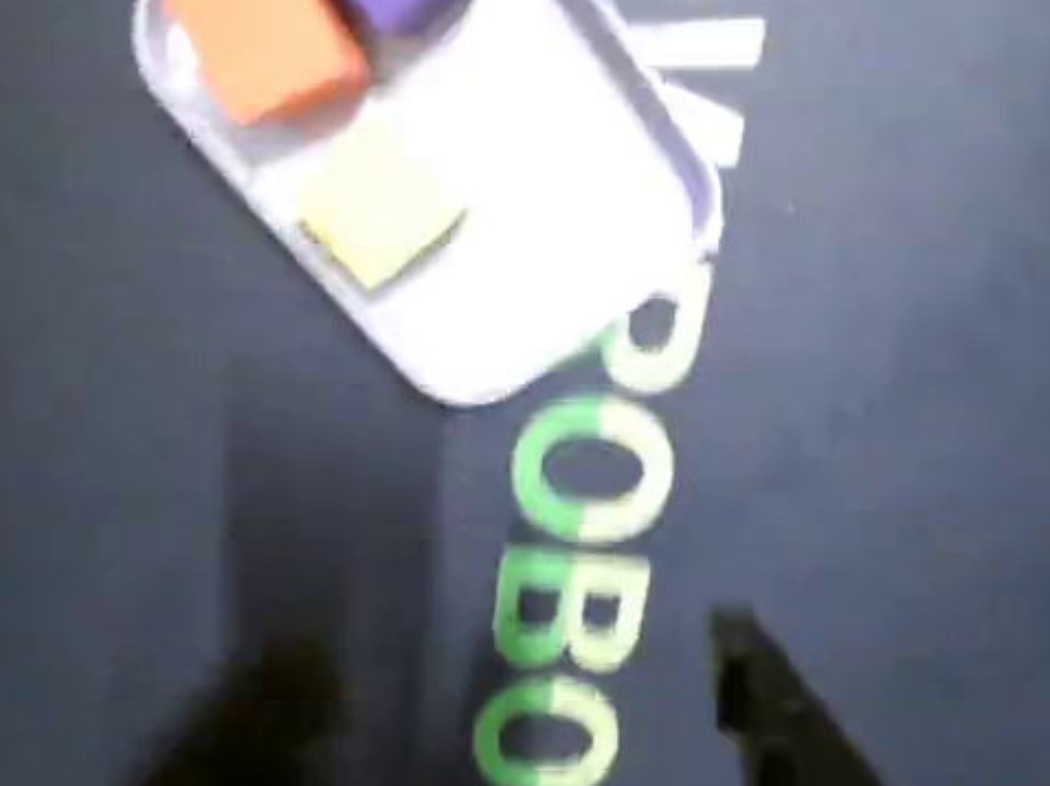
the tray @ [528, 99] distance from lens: 17.1 cm
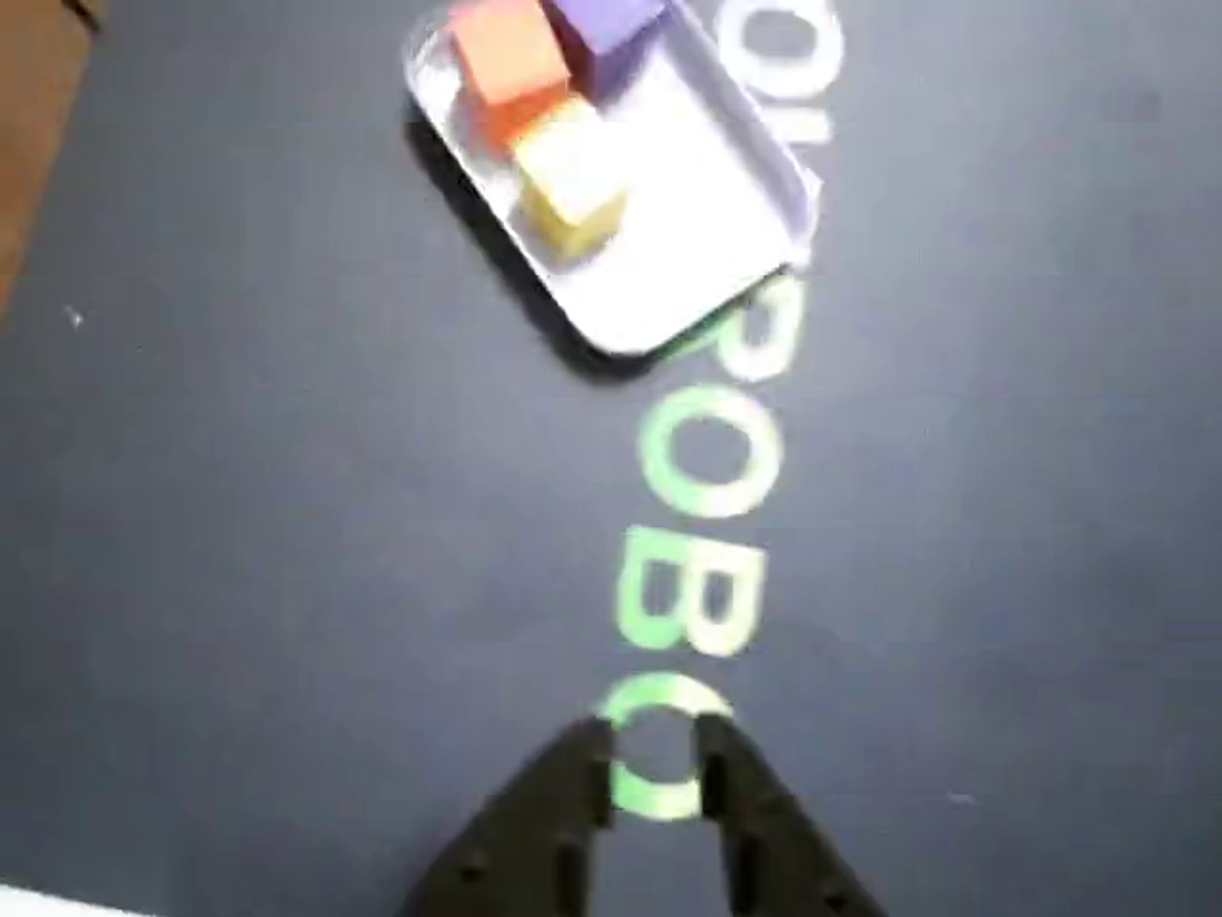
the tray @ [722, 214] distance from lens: 20.0 cm
